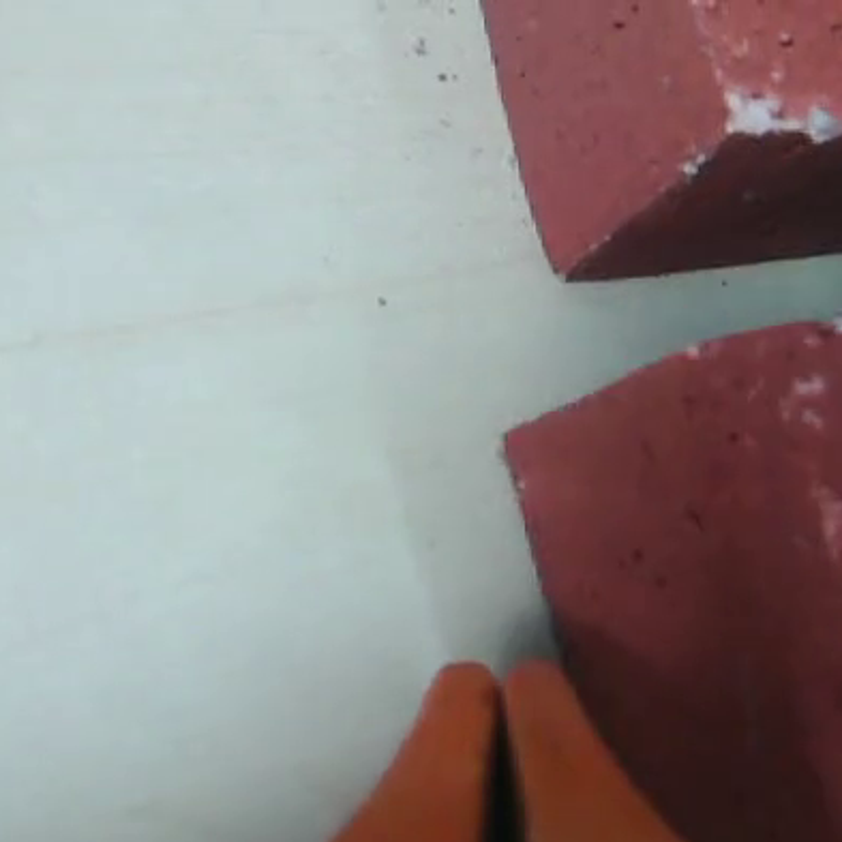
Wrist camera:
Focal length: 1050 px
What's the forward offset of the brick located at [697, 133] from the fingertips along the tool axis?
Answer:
It's 2.8 centimetres.
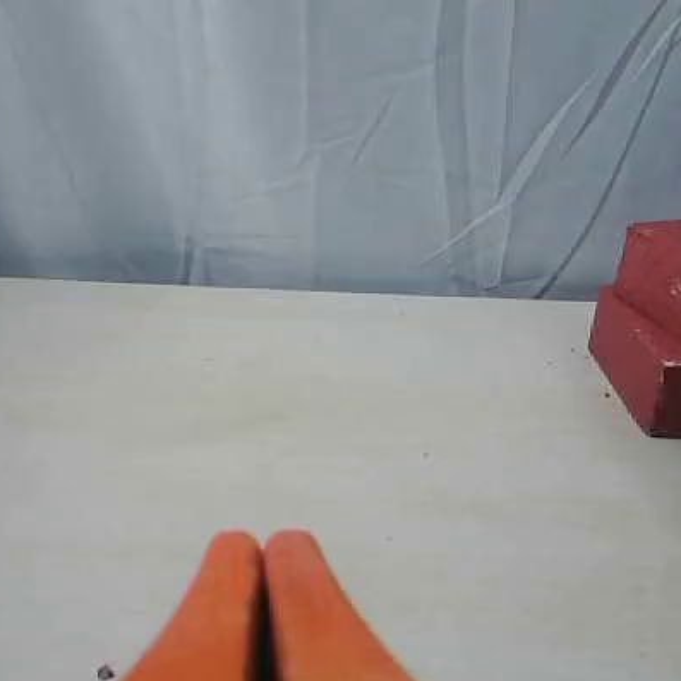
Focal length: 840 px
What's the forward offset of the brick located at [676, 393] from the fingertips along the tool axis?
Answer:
It's 35.4 centimetres.
